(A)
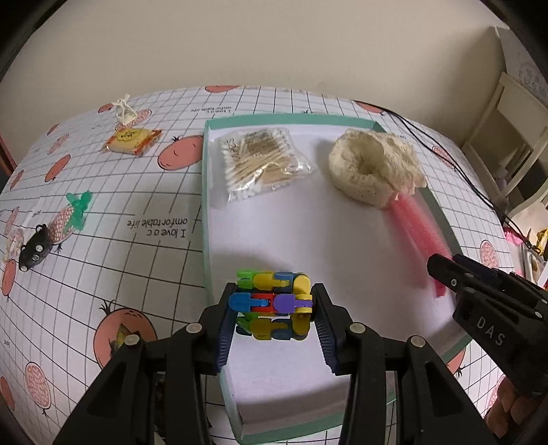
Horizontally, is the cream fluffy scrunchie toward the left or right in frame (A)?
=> right
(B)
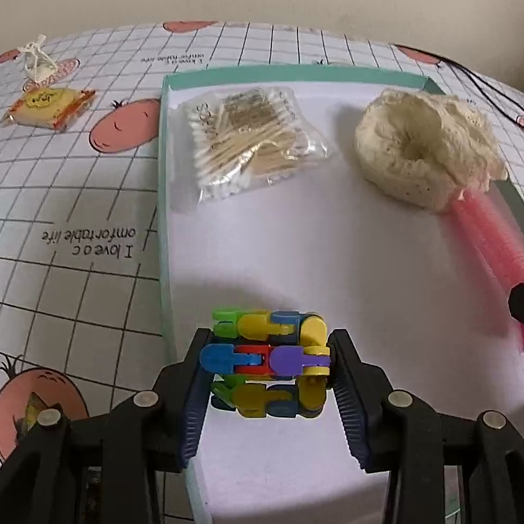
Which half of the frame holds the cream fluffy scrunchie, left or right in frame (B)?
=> right
